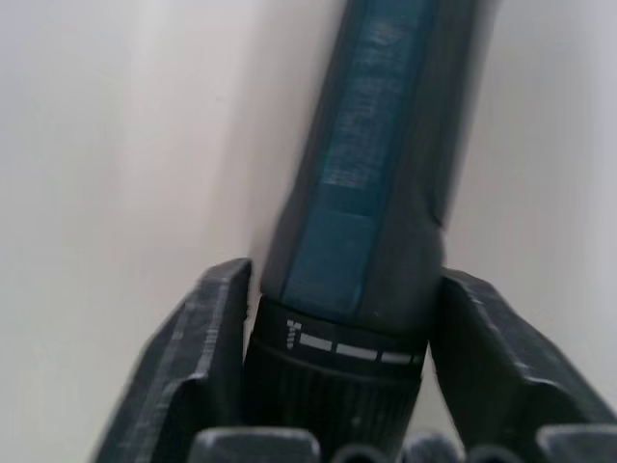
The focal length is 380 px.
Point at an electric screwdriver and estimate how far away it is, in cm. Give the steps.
Position in the image: (352, 275)
Endpoints: (285, 204), (440, 235)
Span in pixels = sqrt((440 - 285)^2 + (235 - 204)^2) = 158 px
True span ≈ 3.2 cm
Distance = focal length * true span / span in pixels = 380 * 3.2 / 158 = 7.7 cm
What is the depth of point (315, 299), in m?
0.072
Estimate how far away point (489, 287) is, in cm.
7.8
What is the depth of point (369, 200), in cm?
7.2
